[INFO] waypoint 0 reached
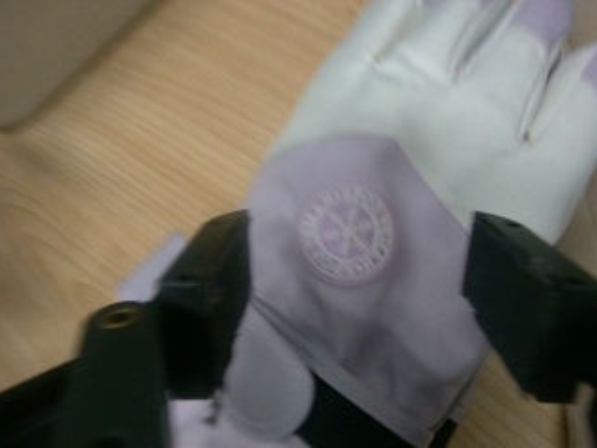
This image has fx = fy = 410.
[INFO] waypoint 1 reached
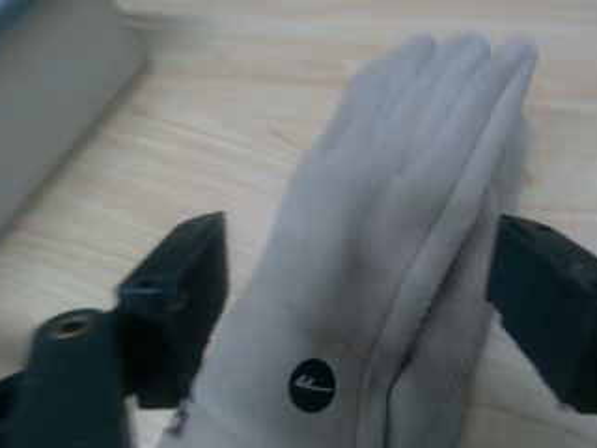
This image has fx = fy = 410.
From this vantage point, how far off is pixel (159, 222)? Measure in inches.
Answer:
8.8 in
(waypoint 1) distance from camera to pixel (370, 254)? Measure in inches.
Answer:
6.2 in
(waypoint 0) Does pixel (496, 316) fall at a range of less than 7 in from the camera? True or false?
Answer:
true
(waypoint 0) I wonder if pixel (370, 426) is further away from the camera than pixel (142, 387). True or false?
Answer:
true
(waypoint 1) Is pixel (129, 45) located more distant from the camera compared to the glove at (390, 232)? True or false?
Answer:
true
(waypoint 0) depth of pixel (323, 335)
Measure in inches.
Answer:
3.6 in
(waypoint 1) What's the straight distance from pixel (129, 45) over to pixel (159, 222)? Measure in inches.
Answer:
5.9 in
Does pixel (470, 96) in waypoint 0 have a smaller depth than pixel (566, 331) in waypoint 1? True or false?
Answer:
false
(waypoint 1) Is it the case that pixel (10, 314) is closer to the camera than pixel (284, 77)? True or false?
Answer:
true
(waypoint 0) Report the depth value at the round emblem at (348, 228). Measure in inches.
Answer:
3.8 in
